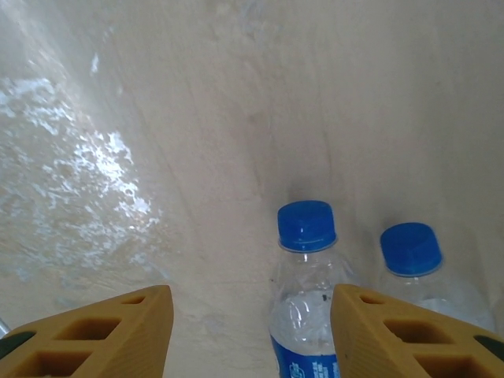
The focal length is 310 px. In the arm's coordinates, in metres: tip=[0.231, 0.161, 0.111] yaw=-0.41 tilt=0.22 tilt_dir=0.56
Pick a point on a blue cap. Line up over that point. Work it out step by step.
Blue cap: pixel (307, 230)
Going straight down, the gripper lands at: (233, 196)
Offset right in the picture ~ 0.035 m
Offset up in the picture ~ -0.007 m
Picture right, in the arm's axes = (cos(yaw), sin(yaw)) = (cos(-0.41), sin(-0.41)) = (0.917, -0.399)
Picture up, in the arm's axes = (-sin(yaw), cos(yaw)) = (0.399, 0.917)
Move = offset right * picture right + offset up * picture up = 0.035 * (0.917, -0.399) + (-0.007) * (0.399, 0.917) = (0.029, -0.020) m
New position = tip + move = (0.231, 0.161) + (0.029, -0.020) = (0.260, 0.141) m
Distance to move = sqrt(0.029**2 + (-0.020)**2) = 0.035 m
Lined up already (within 0.02 m)? 0.035 >= 0.02, so no
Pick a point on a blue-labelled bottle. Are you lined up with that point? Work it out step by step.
Blue-labelled bottle: pixel (312, 267)
Going straight down, the gripper lands at: (233, 196)
Offset right in the picture ~ 0.038 m
Offset up in the picture ~ -0.028 m
Picture right, in the arm's axes = (cos(yaw), sin(yaw)) = (cos(-0.41), sin(-0.41)) = (0.917, -0.399)
Picture up, in the arm's axes = (-sin(yaw), cos(yaw)) = (0.399, 0.917)
Move = offset right * picture right + offset up * picture up = 0.038 * (0.917, -0.399) + (-0.028) * (0.399, 0.917) = (0.024, -0.041) m
New position = tip + move = (0.231, 0.161) + (0.024, -0.041) = (0.255, 0.120) m
Distance to move = sqrt(0.024**2 + (-0.041)**2) = 0.048 m
Lined up (within 0.02 m)? 0.048 >= 0.02, so no
